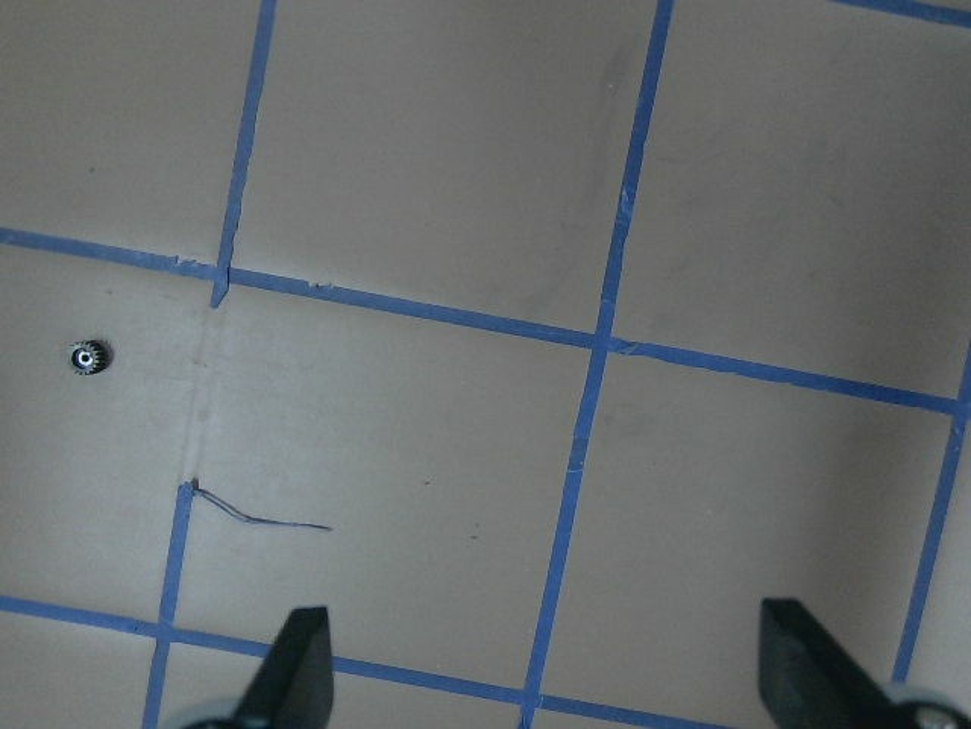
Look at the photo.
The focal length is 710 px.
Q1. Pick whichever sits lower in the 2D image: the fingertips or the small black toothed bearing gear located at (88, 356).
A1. the fingertips

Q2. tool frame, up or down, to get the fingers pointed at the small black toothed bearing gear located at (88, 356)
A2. up

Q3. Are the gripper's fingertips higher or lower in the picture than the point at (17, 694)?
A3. higher

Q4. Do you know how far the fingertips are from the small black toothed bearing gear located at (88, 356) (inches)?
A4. about 15.9 in

